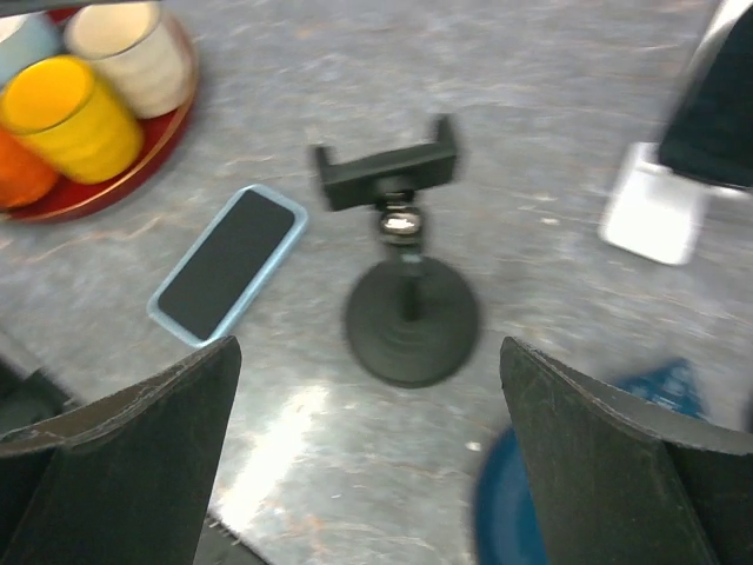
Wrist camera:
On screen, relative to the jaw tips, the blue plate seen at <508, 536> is lower.
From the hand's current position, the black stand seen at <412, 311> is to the right.
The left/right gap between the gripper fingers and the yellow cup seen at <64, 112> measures 28.9 cm to the left.
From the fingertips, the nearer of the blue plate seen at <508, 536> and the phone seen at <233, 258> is the blue plate.
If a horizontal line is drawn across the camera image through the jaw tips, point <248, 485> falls below it.
